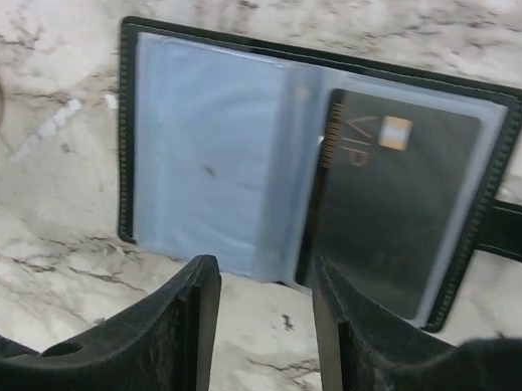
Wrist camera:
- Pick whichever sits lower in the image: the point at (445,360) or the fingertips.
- the point at (445,360)
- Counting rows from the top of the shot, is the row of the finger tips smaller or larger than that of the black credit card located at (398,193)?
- larger
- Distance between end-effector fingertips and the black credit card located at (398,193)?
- about 0.057 m
